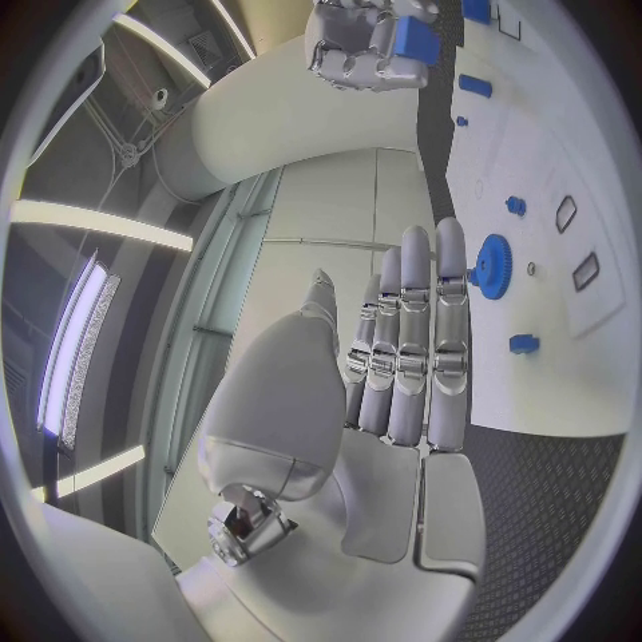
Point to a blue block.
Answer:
(415, 38)

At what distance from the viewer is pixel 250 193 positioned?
2.010 metres

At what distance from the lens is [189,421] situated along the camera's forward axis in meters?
1.602

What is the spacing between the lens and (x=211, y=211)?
64.65 inches

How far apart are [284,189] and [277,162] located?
23.9 cm

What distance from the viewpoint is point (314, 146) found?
44.67 inches

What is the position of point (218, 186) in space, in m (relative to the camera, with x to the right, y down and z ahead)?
(-1.056, -1.093, 1.453)

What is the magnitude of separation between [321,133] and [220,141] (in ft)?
2.728

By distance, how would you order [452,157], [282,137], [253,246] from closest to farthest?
[452,157] < [282,137] < [253,246]

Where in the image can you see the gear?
(492,261)

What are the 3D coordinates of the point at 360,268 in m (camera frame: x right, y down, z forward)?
(0.241, -0.291, 1.171)

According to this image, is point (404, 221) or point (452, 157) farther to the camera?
point (404, 221)

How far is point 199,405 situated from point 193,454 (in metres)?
1.057

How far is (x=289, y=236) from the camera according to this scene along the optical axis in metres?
1.353

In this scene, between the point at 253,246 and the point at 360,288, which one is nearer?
the point at 360,288

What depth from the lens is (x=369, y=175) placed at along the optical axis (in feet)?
4.285

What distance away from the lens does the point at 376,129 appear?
0.974m

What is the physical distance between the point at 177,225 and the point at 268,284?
1.457m

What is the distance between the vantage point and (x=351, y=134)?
1033mm
